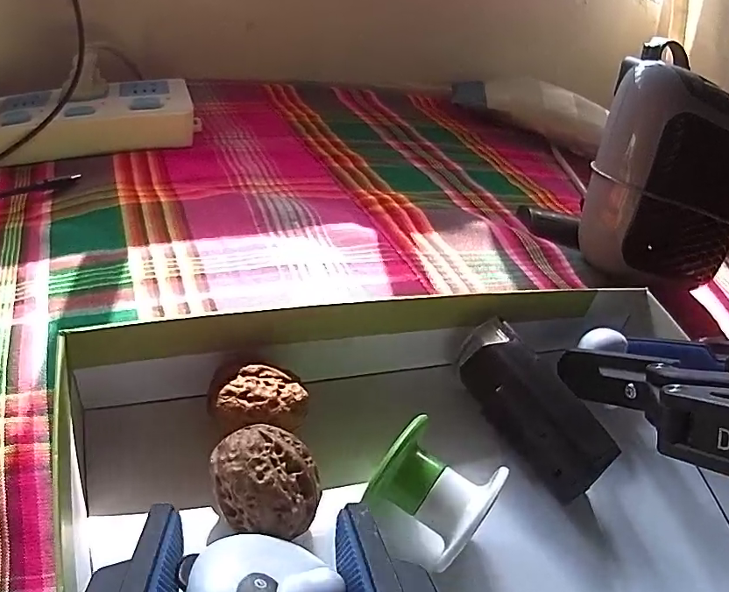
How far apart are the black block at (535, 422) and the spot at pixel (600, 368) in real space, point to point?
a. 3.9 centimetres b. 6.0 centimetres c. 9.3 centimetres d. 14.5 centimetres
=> a. 3.9 centimetres
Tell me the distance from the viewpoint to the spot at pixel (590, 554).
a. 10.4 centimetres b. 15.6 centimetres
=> b. 15.6 centimetres
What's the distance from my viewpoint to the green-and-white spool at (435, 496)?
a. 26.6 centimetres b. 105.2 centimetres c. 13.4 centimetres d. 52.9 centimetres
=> c. 13.4 centimetres
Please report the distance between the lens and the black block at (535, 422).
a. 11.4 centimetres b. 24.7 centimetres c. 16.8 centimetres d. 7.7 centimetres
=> c. 16.8 centimetres
